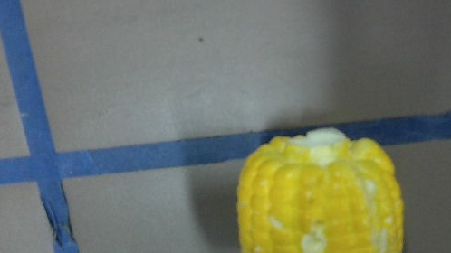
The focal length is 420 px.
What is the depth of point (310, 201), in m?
0.117
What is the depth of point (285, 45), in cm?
15.1
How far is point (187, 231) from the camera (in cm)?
16.6
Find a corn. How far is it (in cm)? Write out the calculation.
Pixel: (321, 204)
Edges: (239, 236), (402, 236)
Size in pixels = 402 − 239 = 163 px
Physical size ≈ 4.9 cm
Depth = focal length × physical size ÷ size in pixels = 420 × 4.9 ÷ 163 = 12.6 cm
